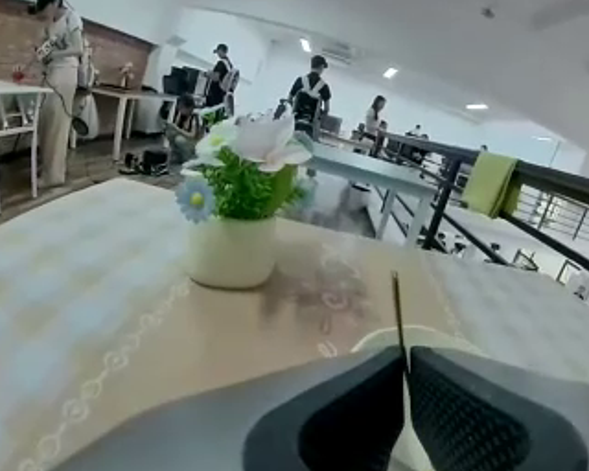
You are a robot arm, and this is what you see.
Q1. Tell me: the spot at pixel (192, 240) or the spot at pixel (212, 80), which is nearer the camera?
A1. The spot at pixel (192, 240)

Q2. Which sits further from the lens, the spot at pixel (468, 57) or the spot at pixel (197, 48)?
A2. The spot at pixel (197, 48)

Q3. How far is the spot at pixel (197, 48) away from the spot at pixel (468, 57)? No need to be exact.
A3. 15 ft

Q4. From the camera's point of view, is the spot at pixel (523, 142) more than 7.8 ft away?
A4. Yes

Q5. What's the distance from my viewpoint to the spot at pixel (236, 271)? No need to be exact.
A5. 1 ft

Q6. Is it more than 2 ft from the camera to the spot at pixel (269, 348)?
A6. No

